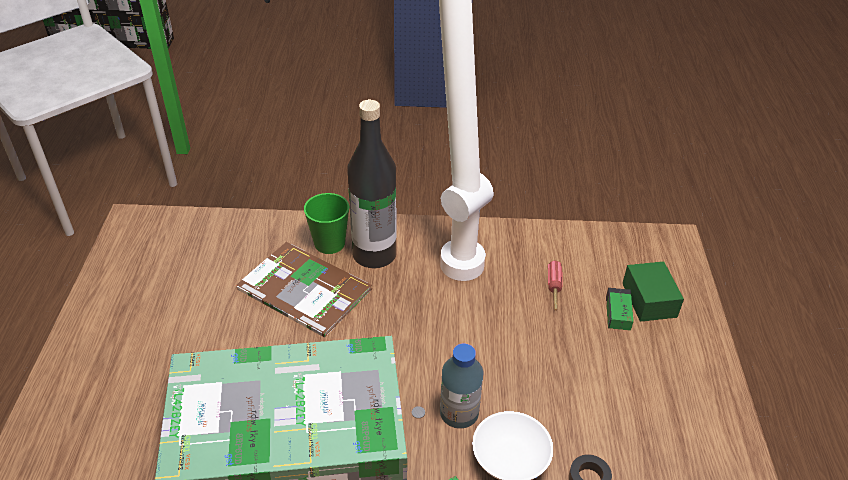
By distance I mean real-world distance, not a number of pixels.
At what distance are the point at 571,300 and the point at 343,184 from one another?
1628 mm

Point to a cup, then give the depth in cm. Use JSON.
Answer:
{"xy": [329, 231], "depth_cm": 132.1}

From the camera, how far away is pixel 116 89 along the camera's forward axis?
2.427 meters

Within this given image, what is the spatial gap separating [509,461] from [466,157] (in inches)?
17.18

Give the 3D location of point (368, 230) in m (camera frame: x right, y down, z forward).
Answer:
(-0.090, -0.015, 1.285)

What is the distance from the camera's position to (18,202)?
2.709 m

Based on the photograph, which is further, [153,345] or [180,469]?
[153,345]

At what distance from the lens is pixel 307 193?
2771 mm

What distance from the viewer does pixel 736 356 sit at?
121.9 cm

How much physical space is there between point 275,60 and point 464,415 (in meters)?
2.625

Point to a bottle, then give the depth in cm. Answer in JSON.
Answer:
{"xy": [461, 388], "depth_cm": 105.2}

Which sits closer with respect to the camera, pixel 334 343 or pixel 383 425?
pixel 383 425

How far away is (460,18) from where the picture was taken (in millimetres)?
1043

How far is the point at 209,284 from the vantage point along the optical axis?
4.298 feet

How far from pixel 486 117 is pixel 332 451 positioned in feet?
7.448

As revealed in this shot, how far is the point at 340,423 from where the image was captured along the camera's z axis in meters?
1.050

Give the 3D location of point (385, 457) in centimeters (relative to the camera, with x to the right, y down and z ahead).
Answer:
(-4.9, 27.7, 101.4)

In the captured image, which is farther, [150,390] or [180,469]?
[150,390]

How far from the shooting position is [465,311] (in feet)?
4.188
